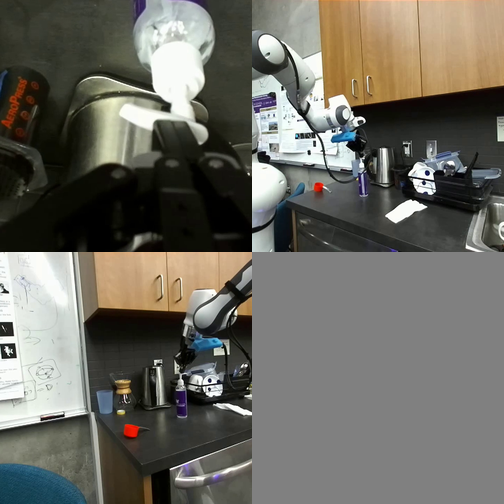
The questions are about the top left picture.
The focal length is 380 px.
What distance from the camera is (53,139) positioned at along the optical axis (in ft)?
1.723

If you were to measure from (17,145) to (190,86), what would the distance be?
208 millimetres

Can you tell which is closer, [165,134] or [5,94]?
[165,134]

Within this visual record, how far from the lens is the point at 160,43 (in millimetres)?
199

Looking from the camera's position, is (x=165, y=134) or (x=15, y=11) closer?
(x=165, y=134)

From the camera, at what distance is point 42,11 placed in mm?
372

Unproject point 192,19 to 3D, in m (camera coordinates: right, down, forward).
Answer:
(0.035, -0.056, 0.198)

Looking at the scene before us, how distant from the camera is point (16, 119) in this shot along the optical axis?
374 mm

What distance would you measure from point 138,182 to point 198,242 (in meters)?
0.041

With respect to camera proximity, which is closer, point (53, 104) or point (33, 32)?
point (33, 32)

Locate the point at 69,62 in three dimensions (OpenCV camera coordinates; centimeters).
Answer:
(-6.4, -7.2, 42.0)

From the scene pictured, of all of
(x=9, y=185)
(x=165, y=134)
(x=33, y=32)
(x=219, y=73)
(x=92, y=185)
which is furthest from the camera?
(x=219, y=73)

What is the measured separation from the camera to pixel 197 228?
0.297 ft

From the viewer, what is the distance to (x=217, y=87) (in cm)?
43.6

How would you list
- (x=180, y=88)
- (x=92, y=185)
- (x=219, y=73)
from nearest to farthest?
(x=92, y=185) < (x=180, y=88) < (x=219, y=73)

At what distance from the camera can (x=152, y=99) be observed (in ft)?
1.411

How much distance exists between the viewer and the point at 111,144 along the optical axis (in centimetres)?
41.0

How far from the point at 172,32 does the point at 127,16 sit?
7.32 inches

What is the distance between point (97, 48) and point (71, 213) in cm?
32.4

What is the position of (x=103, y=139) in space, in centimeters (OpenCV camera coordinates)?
(-2.6, 1.4, 41.5)

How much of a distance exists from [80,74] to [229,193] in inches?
13.56

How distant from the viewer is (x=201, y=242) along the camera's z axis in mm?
86

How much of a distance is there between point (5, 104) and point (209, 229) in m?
0.327
